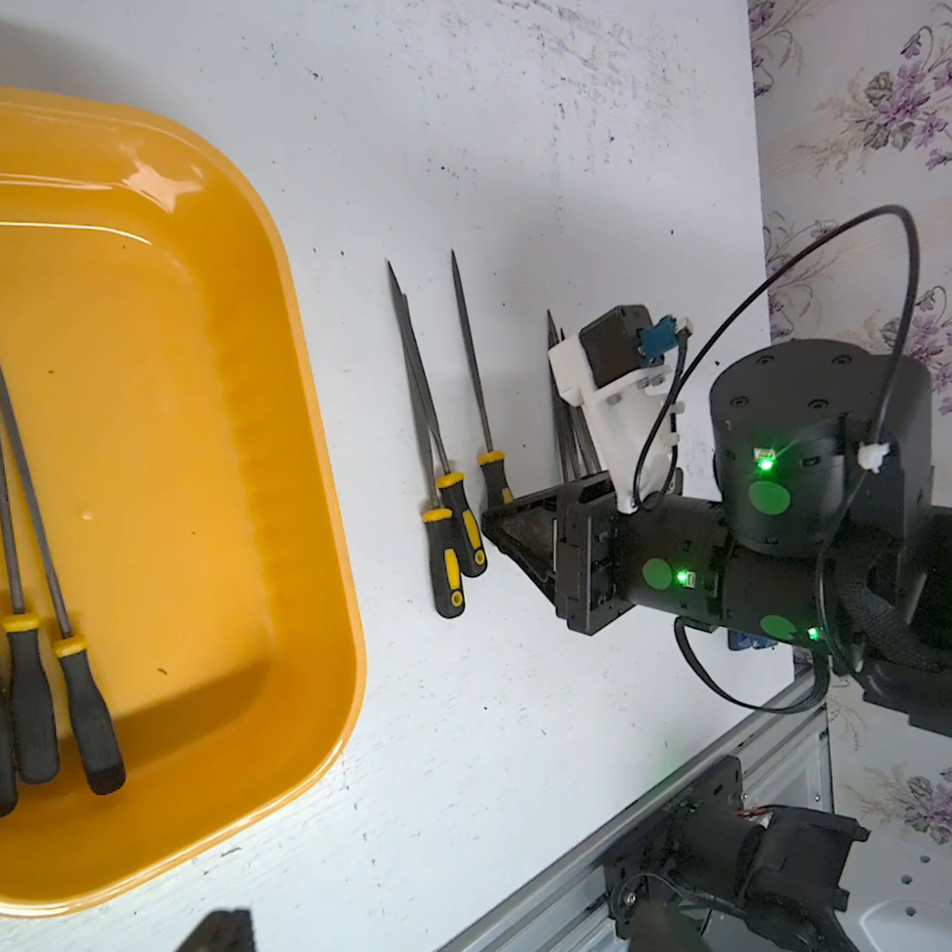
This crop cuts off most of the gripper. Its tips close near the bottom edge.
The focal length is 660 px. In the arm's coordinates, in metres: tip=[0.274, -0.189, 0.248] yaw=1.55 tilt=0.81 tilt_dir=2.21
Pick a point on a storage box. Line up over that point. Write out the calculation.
Storage box: pixel (152, 444)
Going straight down, the gripper lands at: (93, 696)
Offset right in the picture ≈ 0.027 m
Offset up in the picture ≈ 0.101 m
Picture right, in the arm's axes = (cos(yaw), sin(yaw)) = (cos(1.55), sin(1.55)) = (0.021, 1.000)
Picture up, in the arm's axes = (-sin(yaw), cos(yaw)) = (-1.000, 0.021)
Move = offset right × picture right + offset up × picture up = 0.027 × (0.021, 1.000) + 0.101 × (-1.000, 0.021) = (-0.100, 0.029) m
Target = tip + move = (0.274, -0.189) + (-0.100, 0.029) = (0.174, -0.160) m
Distance to move = √((-0.100)² + 0.029²) = 0.104 m
Already lined up (within 0.02 m)? 0.104 ≥ 0.02, so no
